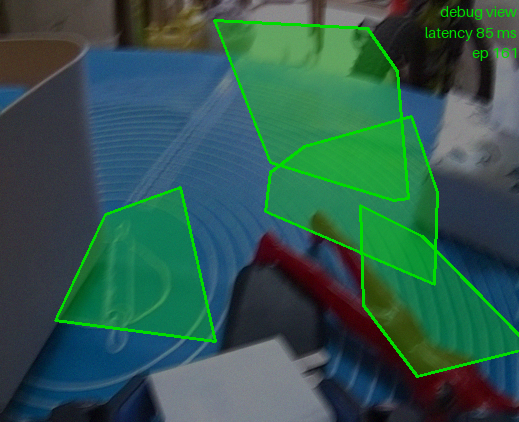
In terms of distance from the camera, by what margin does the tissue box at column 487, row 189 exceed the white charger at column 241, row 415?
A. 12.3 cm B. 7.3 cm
A. 12.3 cm
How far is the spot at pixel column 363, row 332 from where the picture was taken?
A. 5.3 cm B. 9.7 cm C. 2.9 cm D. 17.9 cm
D. 17.9 cm
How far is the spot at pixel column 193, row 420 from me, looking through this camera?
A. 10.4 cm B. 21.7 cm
A. 10.4 cm
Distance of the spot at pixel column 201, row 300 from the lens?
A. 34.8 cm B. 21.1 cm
B. 21.1 cm
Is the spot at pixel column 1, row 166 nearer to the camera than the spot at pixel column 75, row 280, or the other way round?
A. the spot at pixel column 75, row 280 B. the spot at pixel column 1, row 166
B. the spot at pixel column 1, row 166
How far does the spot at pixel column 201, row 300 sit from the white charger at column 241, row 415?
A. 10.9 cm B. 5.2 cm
A. 10.9 cm
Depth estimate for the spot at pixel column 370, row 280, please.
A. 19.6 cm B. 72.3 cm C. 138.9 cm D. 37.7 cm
A. 19.6 cm
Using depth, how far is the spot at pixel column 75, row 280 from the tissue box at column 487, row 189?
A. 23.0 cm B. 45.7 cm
A. 23.0 cm
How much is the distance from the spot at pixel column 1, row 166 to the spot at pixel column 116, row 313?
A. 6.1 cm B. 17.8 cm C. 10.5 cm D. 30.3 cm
C. 10.5 cm
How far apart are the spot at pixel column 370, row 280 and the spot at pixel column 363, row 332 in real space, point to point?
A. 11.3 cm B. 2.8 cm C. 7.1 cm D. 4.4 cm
B. 2.8 cm
